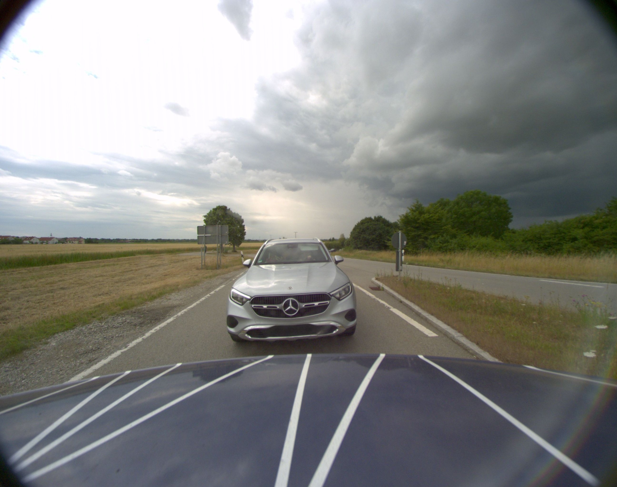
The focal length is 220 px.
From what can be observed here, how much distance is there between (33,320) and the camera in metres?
5.19

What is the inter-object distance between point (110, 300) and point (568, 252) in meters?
28.2

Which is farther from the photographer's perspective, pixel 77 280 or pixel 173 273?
pixel 173 273

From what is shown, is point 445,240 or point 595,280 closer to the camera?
point 595,280

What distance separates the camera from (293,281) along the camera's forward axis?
322 cm

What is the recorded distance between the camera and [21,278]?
1159 cm

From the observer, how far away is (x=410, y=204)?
25172mm

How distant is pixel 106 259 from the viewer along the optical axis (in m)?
23.6

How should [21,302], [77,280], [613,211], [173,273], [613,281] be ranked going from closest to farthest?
[21,302] → [613,281] → [77,280] → [173,273] → [613,211]

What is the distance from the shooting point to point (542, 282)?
8.74 m

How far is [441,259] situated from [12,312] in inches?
815

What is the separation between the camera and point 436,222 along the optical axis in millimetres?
25689

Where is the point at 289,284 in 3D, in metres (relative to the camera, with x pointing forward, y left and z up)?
(3.21, 0.30, -0.57)

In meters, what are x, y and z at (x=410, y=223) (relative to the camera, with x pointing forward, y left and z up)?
(24.71, -11.55, 2.59)

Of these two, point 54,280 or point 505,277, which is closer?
point 505,277

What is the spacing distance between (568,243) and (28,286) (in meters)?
32.5

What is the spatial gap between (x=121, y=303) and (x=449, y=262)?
18.5 metres

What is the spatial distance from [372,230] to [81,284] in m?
38.8

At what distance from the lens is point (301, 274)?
3832 millimetres

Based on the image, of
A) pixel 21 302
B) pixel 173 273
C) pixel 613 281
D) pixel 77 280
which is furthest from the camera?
pixel 173 273

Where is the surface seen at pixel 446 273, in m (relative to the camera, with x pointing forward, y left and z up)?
(11.70, -7.37, -1.47)

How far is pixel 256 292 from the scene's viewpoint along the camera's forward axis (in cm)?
289

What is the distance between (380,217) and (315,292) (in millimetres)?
52066
